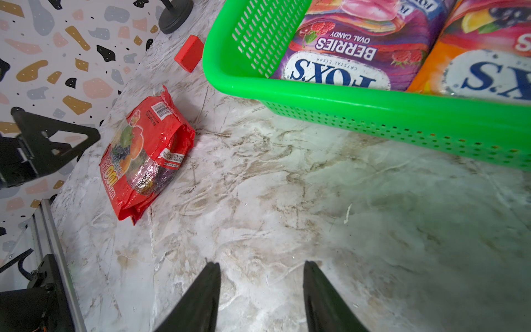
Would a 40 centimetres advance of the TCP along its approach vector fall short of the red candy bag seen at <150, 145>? No.
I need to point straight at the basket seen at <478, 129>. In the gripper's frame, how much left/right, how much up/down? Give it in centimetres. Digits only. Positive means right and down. [9, -7]
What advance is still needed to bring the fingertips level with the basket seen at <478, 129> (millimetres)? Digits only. 15
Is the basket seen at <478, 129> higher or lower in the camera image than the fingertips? Higher.
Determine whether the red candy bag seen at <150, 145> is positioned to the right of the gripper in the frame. No.
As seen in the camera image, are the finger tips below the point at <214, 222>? Yes.
